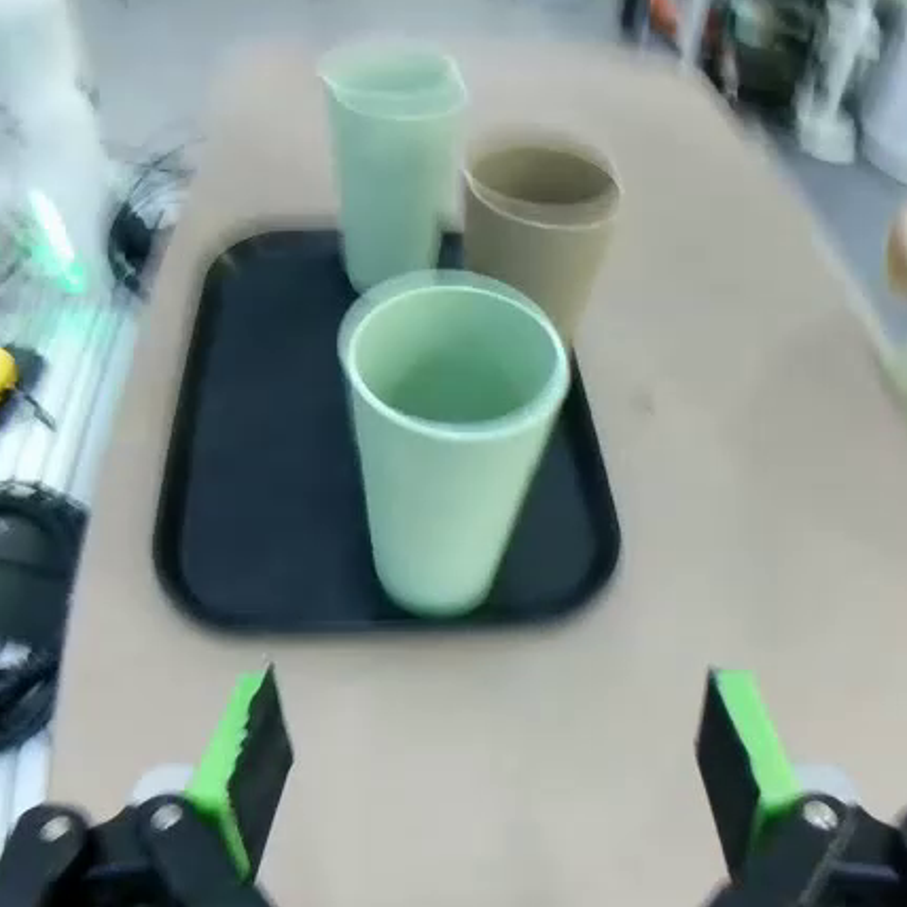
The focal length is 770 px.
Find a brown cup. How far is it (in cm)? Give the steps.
Location: (541, 193)
Endpoints: (465, 201), (604, 252)
Size in pixels = √((604 − 465)² + (252 − 201)²) = 148 px
Real size ≈ 7.7 cm
Distance from the camera = focal length × real size / size in pixels = 770 × 7.7 / 148 = 40.1 cm
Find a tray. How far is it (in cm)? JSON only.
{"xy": [263, 528], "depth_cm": 42.5}
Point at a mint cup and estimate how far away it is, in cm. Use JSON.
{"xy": [414, 132], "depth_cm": 43.0}
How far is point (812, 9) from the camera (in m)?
2.379
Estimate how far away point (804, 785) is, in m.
0.108
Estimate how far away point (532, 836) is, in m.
0.340
